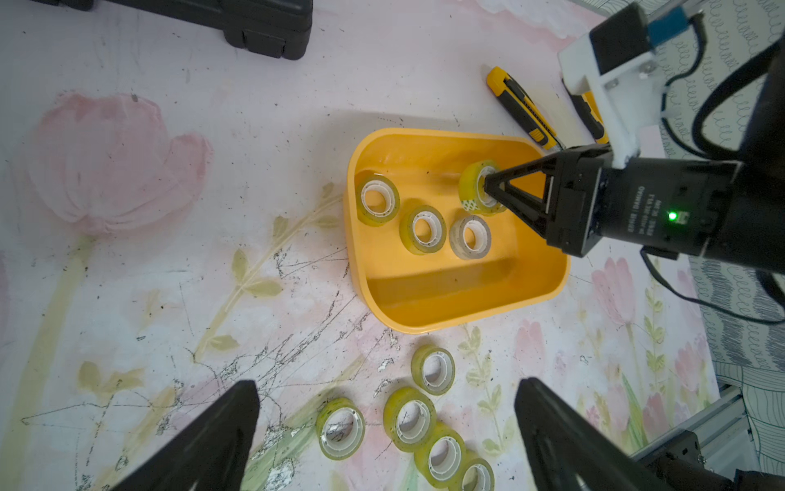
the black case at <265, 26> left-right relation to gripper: left
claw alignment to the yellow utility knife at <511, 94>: right 16.8 cm, up 8.3 cm
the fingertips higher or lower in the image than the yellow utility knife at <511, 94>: lower
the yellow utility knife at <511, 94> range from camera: 37.5 cm
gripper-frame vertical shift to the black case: up 13.3 cm
